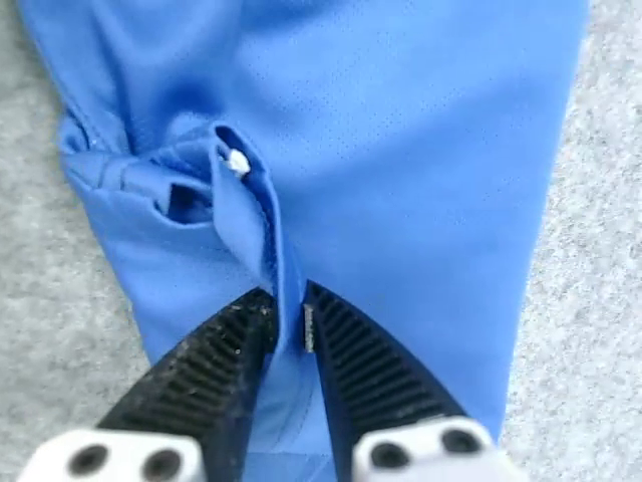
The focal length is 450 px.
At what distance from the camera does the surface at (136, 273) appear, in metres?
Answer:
0.132 metres
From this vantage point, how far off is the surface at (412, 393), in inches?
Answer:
3.6 inches
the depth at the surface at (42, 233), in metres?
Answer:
0.134 metres
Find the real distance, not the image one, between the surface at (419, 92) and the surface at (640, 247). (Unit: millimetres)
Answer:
131 millimetres
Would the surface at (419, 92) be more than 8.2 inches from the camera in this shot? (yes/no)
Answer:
No
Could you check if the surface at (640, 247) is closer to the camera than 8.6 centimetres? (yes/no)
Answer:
No
